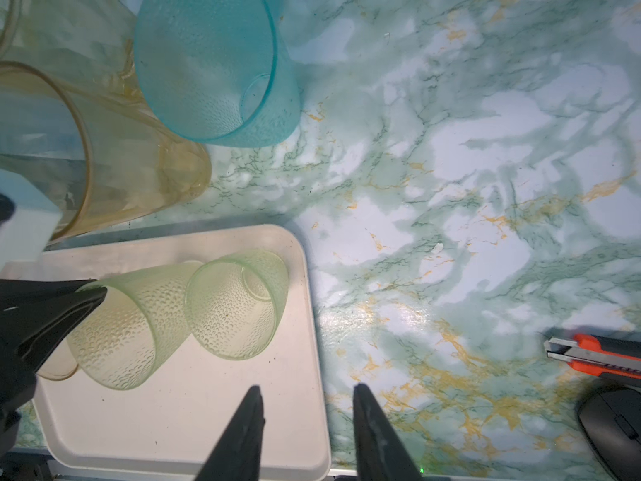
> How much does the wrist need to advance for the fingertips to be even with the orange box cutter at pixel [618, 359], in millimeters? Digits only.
98
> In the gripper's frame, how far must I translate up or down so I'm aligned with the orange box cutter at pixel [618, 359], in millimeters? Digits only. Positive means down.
+97
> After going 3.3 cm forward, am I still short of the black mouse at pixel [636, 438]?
Yep
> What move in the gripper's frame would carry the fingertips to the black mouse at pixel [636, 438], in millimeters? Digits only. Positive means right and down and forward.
+265, +146, +66
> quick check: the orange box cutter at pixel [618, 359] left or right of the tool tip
right
